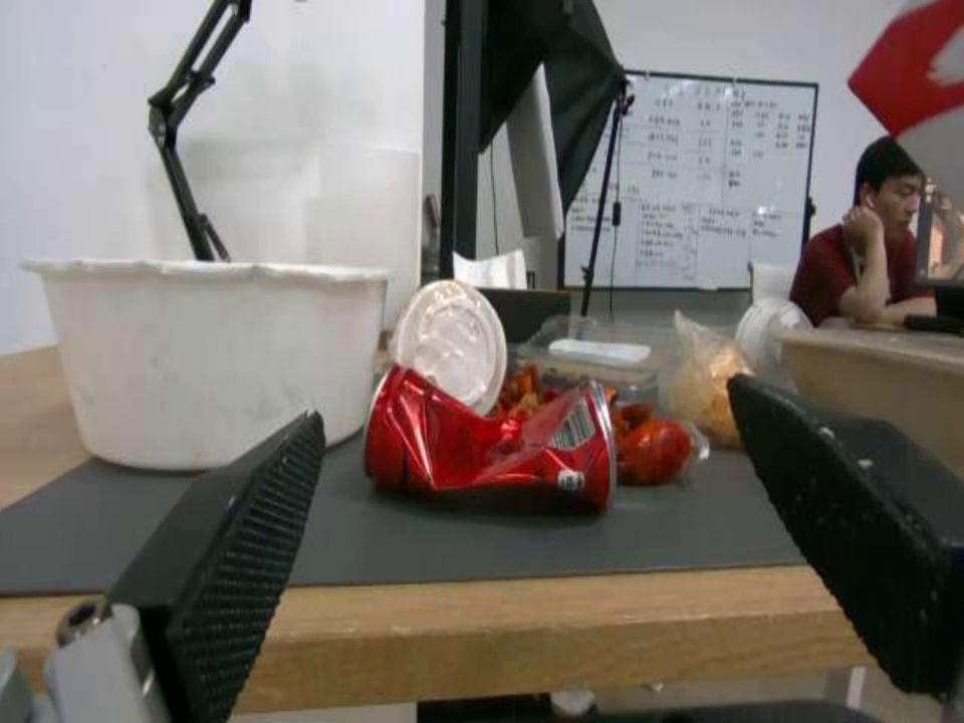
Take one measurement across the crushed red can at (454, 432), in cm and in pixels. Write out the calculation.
Real span ≈ 12.7 cm
Edges: (366, 425), (613, 447)
Apparent span = √((613 - 366)² + (447 - 425)²) = 248 px
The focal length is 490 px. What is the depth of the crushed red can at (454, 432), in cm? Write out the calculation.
Distance = focal length × real span / apparent span = 490 × 12.7 / 248 = 25.1 cm
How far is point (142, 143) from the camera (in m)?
0.715
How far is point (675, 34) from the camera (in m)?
2.625
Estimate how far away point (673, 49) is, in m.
2.632
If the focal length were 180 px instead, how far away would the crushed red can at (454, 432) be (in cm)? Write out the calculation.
Distance = focal length × real span / apparent span = 180 × 12.7 / 248 = 9.2 cm
